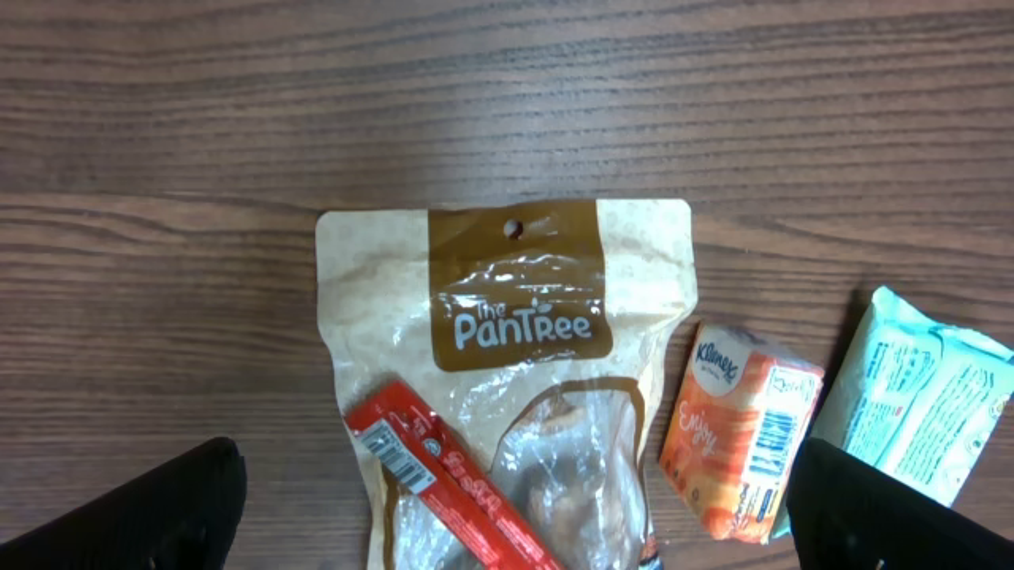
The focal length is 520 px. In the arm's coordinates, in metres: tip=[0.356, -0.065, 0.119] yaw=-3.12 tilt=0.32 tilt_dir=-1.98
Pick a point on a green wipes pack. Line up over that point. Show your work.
Green wipes pack: pixel (910, 414)
Spot straight below the gripper: (470, 329)
Error right in the image ≈ 0.199 m
Error up in the image ≈ -0.044 m
Image right, in the arm's axes = (cos(yaw), sin(yaw)) = (cos(-3.12), sin(-3.12)) = (-1.000, -0.022)
Image up, in the arm's axes = (-sin(yaw), cos(yaw)) = (0.022, -1.000)
Move = error right × image right + error up × image up = 0.199 × (-1.000, -0.022) + (-0.044) × (0.022, -1.000) = (-0.200, 0.040) m
Goal = tip + move = (0.356, -0.065) + (-0.200, 0.040) = (0.156, -0.025) m
Distance to move = √((-0.200)² + 0.040²) = 0.204 m
Lined up before the move (within 0.02 m)? 0.204 ≥ 0.02, so no
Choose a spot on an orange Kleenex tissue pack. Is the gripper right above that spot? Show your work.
Orange Kleenex tissue pack: pixel (751, 387)
Spot straight below the gripper: (470, 329)
Error right in the image ≈ 0.103 m
Error up in the image ≈ -0.018 m
Image right, in the arm's axes = (cos(yaw), sin(yaw)) = (cos(-3.12), sin(-3.12)) = (-1.000, -0.022)
Image up, in the arm's axes = (-sin(yaw), cos(yaw)) = (0.022, -1.000)
Move = error right × image right + error up × image up = 0.103 × (-1.000, -0.022) + (-0.018) × (0.022, -1.000) = (-0.103, 0.016) m
Goal = tip + move = (0.356, -0.065) + (-0.103, 0.016) = (0.253, -0.049) m
Distance to move = √((-0.103)² + 0.016²) = 0.104 m
Lined up (within 0.02 m)? 0.104 ≥ 0.02, so no
